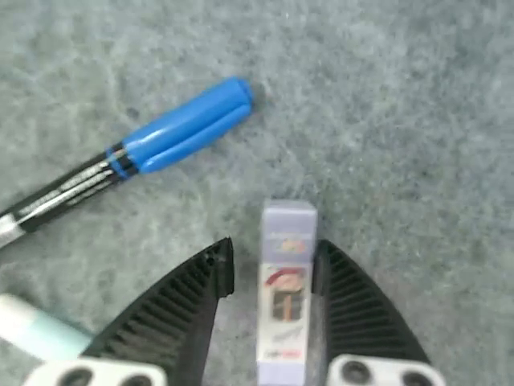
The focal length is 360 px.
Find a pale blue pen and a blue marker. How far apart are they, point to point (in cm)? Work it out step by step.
Pale blue pen: pixel (32, 325), depth ≈ 12.3 cm
Blue marker: pixel (121, 161), depth ≈ 11.3 cm
Gap across the image ≈ 6.5 cm
Depth gap = 12.3 - 11.3 = 1.0 cm
Straight-line distance = sqrt(gap across the image^2 + depth gap^2) = sqrt(6.5^2 + 1.0^2) = 6.6 cm
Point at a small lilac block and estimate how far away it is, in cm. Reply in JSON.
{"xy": [287, 289], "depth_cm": 12.1}
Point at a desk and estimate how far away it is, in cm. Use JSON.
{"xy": [402, 104], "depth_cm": 12.5}
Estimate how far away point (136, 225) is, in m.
0.126
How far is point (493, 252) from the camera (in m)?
0.135
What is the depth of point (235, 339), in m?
0.134
